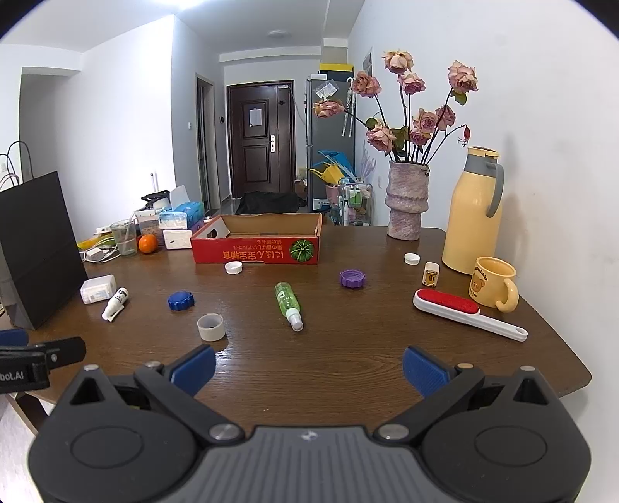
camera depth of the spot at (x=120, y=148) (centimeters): 247.5
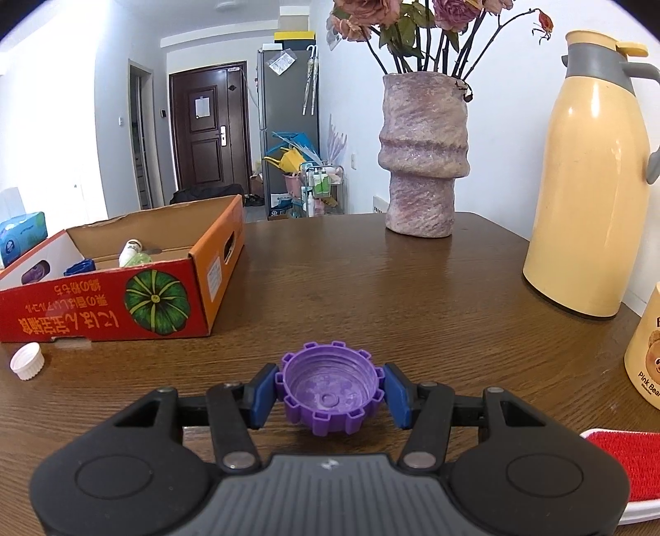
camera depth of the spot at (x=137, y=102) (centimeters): 255.8
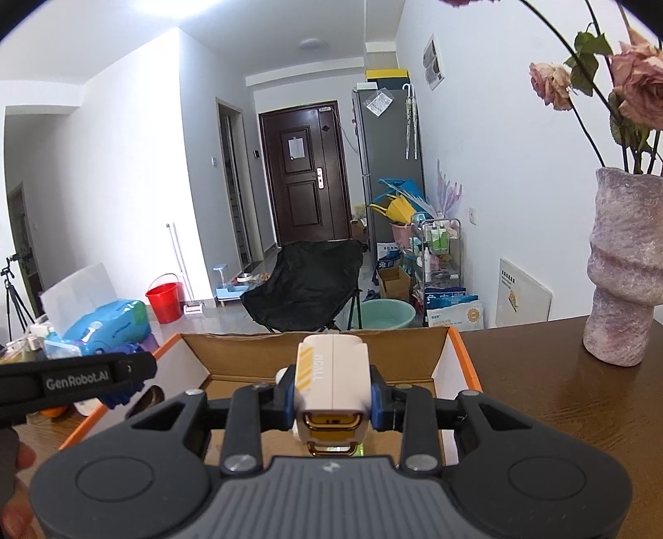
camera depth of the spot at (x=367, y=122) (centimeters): 241.5
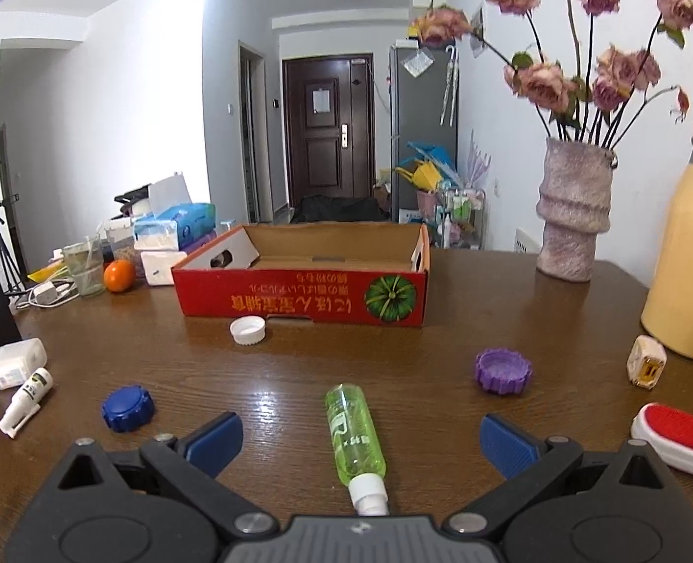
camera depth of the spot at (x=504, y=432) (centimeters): 10.3
